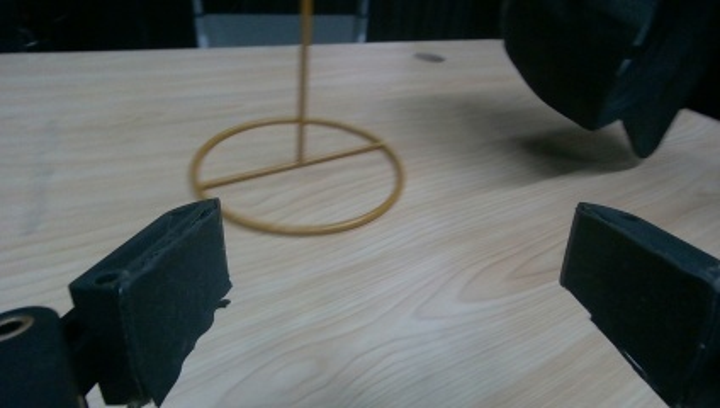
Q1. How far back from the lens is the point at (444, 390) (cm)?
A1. ~16.0 cm

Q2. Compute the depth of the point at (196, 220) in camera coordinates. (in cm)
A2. ~8.0 cm

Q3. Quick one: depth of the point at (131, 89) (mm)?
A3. ~374 mm

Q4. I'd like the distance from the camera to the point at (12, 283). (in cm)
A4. ~18.0 cm

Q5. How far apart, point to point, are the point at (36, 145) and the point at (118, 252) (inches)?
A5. ~11.7 in

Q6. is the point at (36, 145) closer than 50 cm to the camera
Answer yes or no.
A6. yes

